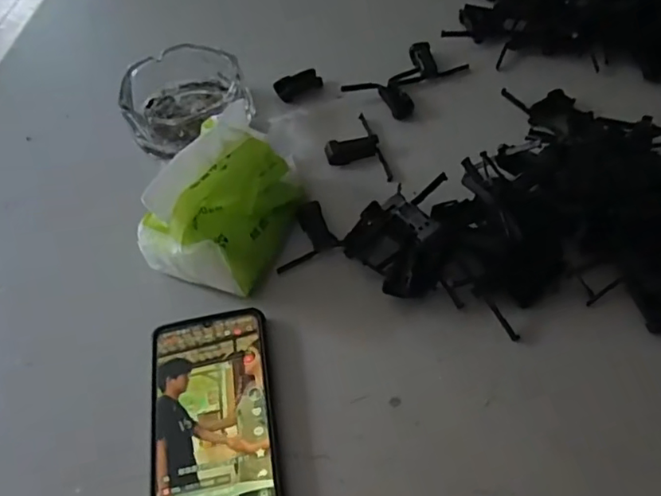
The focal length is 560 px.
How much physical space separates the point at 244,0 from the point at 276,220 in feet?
1.070

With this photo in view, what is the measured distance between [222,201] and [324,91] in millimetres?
224

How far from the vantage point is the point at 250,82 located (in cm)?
57.5

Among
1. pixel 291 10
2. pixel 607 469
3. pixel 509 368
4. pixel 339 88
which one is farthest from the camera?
pixel 291 10

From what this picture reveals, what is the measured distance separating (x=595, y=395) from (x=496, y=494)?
9.8cm

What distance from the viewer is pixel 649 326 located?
0.395 m

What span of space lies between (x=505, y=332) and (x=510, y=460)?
89 millimetres

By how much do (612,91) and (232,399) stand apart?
1.470 feet

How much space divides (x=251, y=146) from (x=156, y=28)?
0.282m

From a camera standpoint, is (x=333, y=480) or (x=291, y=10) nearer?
(x=333, y=480)

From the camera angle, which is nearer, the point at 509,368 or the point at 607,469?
the point at 607,469

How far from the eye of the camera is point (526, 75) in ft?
1.853

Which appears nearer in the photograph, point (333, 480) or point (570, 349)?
point (333, 480)

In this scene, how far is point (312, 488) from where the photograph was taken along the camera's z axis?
1.157 ft

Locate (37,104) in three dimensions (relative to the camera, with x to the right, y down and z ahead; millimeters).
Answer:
(-293, -143, 581)

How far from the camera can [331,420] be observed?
1.235 feet

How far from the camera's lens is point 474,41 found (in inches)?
23.62

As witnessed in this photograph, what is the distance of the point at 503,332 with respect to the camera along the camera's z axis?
1.307ft

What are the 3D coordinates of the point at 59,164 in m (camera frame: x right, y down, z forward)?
(-0.258, -0.080, 0.554)

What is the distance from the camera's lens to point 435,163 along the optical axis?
1.619 ft

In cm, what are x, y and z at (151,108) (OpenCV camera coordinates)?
(-17.4, -13.6, 56.4)

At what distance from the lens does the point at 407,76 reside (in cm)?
57.3

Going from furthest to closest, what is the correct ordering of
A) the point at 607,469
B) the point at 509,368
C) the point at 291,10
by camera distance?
the point at 291,10, the point at 509,368, the point at 607,469
